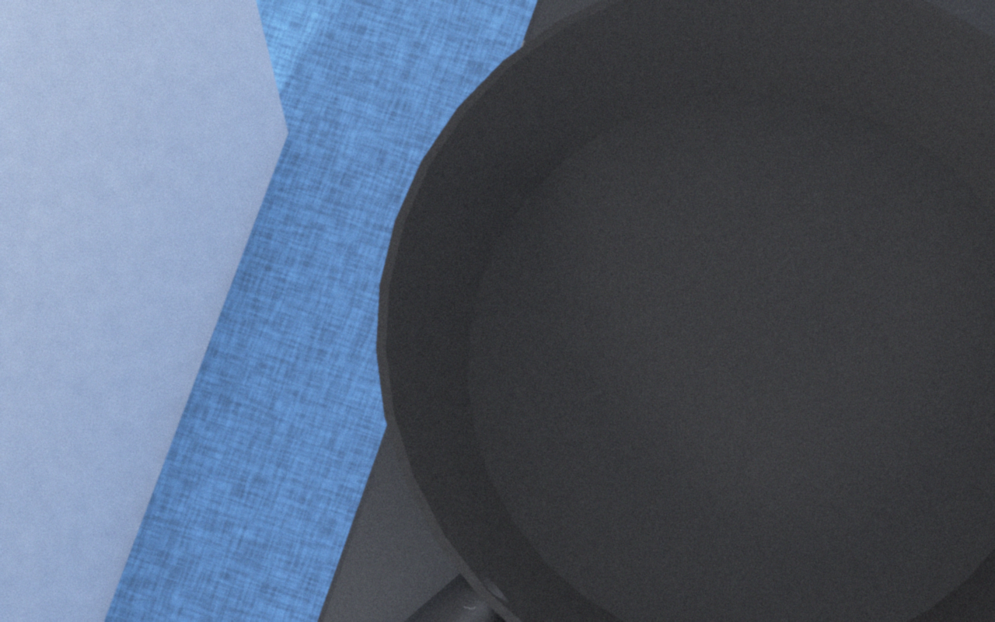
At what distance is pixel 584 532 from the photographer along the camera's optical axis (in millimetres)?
814

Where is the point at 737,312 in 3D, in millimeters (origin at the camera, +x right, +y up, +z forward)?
(77, 0, 834)

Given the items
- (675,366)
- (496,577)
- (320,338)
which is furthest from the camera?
(320,338)

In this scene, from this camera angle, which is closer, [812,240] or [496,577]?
[496,577]

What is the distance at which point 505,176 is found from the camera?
834 mm

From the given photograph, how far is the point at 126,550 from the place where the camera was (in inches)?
62.66

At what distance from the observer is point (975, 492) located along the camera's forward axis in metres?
0.82

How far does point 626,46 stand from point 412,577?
0.18 m

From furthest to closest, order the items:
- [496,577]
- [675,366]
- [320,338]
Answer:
[320,338], [675,366], [496,577]

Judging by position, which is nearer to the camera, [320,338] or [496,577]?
[496,577]

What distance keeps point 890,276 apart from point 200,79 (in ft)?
2.11

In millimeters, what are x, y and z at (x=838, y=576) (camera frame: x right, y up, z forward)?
(106, -83, 810)

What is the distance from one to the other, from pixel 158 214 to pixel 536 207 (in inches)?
23.31

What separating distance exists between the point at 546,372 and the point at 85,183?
0.47 m

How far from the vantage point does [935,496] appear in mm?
816

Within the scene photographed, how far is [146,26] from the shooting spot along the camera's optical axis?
4.132 feet

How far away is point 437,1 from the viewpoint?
1.71 meters

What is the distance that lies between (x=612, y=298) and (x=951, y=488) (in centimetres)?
12.3

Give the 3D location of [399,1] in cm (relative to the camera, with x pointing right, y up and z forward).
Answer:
(-6.4, 20.3, 170.5)

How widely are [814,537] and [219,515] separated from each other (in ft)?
2.77

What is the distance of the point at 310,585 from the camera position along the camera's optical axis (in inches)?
62.89

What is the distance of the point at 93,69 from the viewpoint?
1.19 metres

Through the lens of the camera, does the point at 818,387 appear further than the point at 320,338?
No
